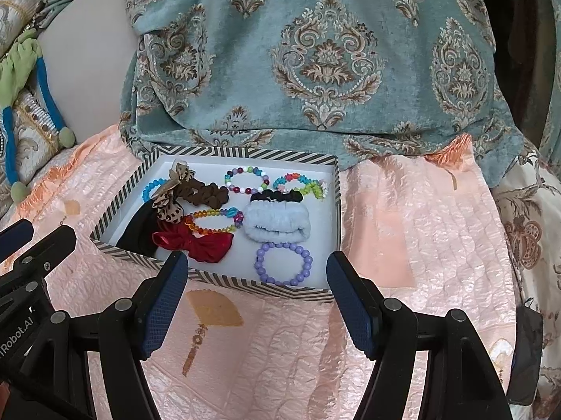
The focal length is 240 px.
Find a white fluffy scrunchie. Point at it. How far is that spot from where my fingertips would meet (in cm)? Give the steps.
Where the fingertips would meet: at (255, 260), depth: about 12.9 cm
White fluffy scrunchie: at (277, 225), depth: about 28.5 cm
Forward = object depth - fingertip depth = 28.5 - 12.9 = 15.6 cm
Right of the fingertips: about 2.7 cm
Down from the fingertips: about 0.1 cm
Distance = sqrt(forward^2 + right^2 + down^2) = sqrt(15.6^2 + 2.7^2 + 0.1^2) = 15.8 cm
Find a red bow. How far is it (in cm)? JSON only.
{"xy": [196, 243], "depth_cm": 29.0}
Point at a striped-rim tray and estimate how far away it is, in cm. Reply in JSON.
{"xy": [212, 278], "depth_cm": 24.8}
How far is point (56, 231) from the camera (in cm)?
11.2
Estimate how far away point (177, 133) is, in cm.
50.3
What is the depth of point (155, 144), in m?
0.498
